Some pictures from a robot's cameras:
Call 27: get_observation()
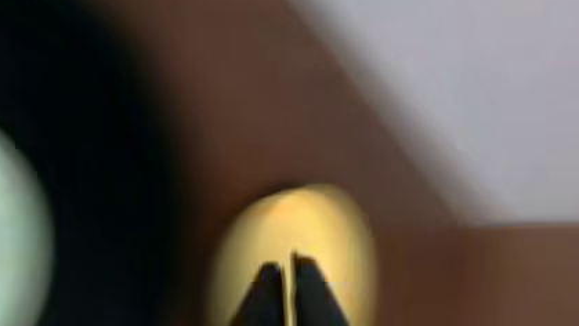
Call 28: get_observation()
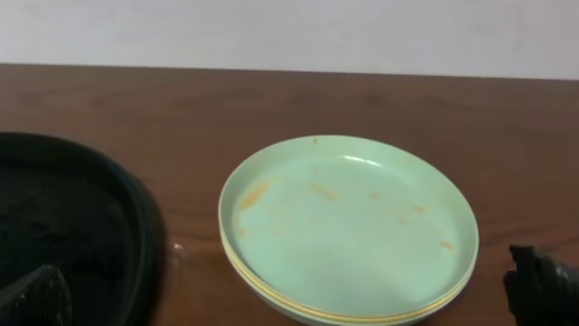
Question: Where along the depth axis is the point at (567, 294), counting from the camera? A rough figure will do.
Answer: 8 centimetres

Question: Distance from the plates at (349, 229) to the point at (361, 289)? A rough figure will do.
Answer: 5 centimetres

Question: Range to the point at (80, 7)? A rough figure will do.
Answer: 56 centimetres

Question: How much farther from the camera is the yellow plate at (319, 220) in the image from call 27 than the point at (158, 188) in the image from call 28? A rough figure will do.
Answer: 8 centimetres

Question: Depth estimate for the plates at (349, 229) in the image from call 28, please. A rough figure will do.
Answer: 34 centimetres

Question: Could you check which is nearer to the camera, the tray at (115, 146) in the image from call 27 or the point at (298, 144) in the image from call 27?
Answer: The tray at (115, 146) in the image from call 27

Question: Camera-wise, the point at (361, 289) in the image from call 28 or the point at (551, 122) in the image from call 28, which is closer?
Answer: The point at (361, 289) in the image from call 28

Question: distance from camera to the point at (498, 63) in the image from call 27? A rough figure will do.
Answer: 53 centimetres

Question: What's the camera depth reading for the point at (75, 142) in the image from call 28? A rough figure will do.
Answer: 41 centimetres

